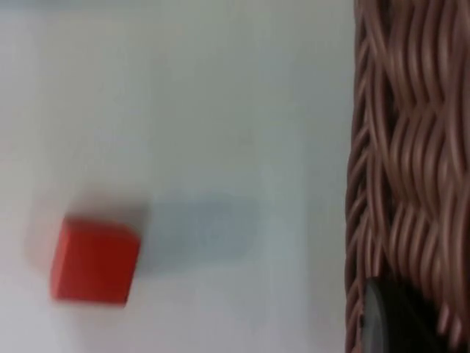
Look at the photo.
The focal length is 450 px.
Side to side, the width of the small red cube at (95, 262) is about 3 cm.
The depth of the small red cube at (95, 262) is 18 cm.
